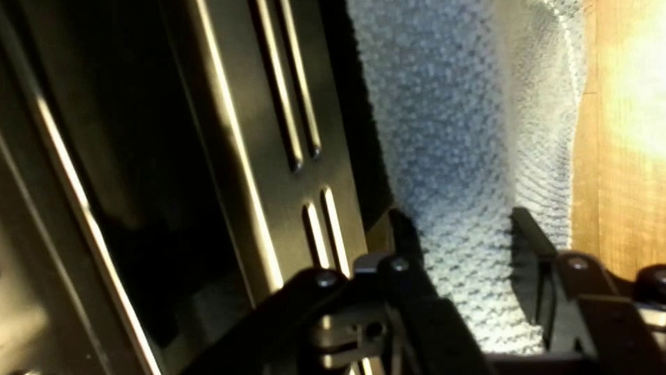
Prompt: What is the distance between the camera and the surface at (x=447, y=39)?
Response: Close to 5.5 in.

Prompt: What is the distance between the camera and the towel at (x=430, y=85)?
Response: Close to 5.6 in.

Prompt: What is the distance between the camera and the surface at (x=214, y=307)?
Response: Close to 5.7 in.

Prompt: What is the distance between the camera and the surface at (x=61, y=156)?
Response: Close to 4.3 in.

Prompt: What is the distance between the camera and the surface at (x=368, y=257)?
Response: Close to 5.3 in.

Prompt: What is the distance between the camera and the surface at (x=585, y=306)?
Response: Close to 3.9 in.

